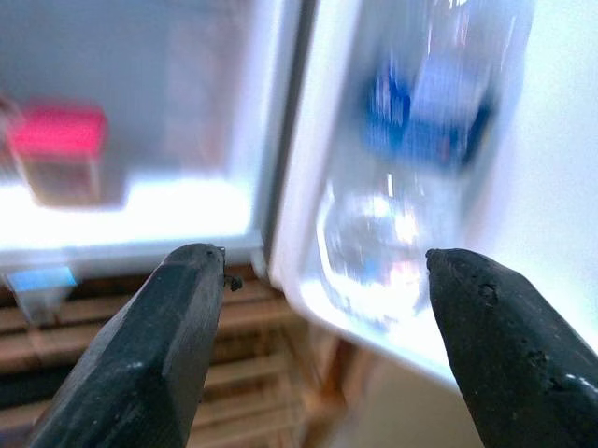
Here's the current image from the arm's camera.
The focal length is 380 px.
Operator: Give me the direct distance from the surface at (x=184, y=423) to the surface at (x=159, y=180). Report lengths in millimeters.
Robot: 405 mm.
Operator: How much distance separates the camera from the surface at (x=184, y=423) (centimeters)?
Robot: 7.0 cm.
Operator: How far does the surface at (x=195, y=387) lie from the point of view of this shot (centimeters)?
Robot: 7.5 cm.
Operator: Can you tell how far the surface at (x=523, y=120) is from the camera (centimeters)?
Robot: 19.6 cm.
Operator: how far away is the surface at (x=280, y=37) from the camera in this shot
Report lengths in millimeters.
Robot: 303 mm.
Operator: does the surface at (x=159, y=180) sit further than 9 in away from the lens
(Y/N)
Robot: Y.
